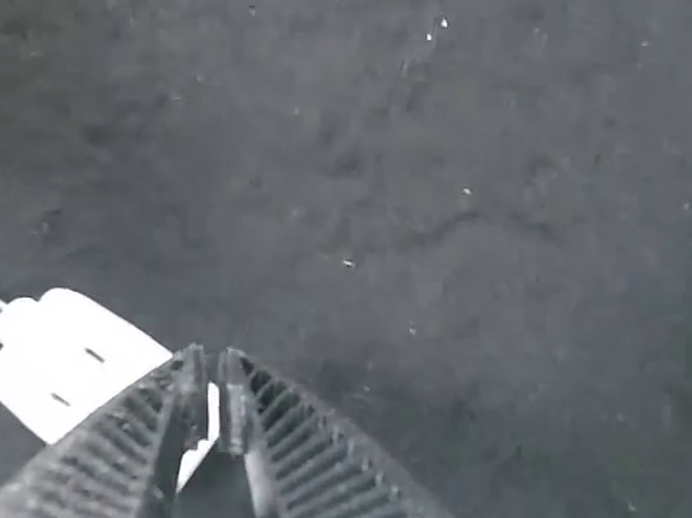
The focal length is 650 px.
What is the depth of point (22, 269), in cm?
16.5
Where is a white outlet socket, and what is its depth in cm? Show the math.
Location: (60, 361)
Endpoints: (11, 409), (108, 312)
Size in pixels = sqrt((108 - 11)^2 + (409 - 312)^2) = 137 px
Physical size ≈ 3.1 cm
Depth = focal length * physical size / size in pixels = 650 * 3.1 / 137 = 14.7 cm
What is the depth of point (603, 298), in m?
0.160
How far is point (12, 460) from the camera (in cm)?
16.1
